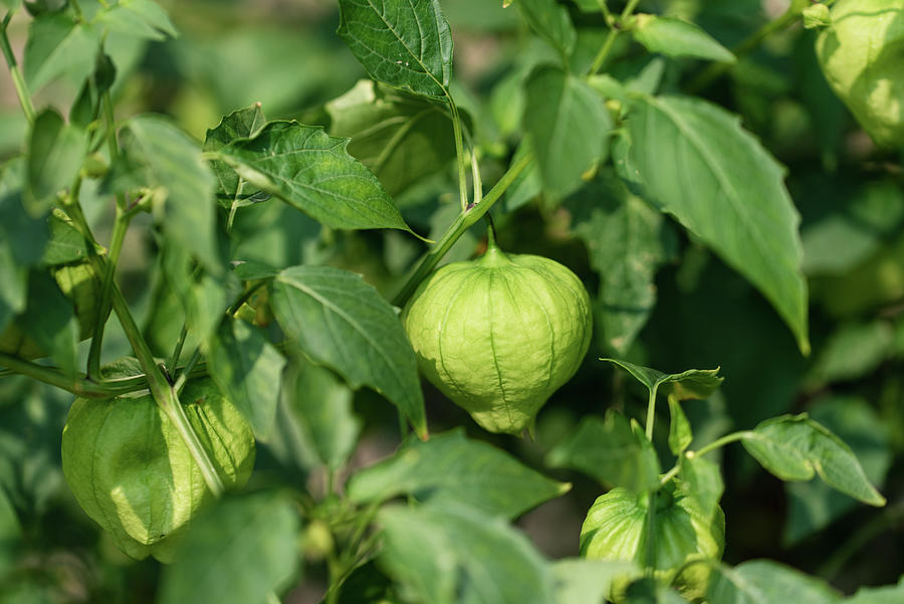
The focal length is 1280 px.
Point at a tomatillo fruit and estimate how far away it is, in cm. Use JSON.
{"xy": [500, 334], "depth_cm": 32.8}
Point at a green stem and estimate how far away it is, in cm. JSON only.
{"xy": [105, 291], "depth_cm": 30.2}
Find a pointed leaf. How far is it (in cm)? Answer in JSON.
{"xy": [723, 195], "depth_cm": 28.0}
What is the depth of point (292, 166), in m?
0.316
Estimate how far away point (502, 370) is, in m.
0.331
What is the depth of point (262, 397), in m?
0.289
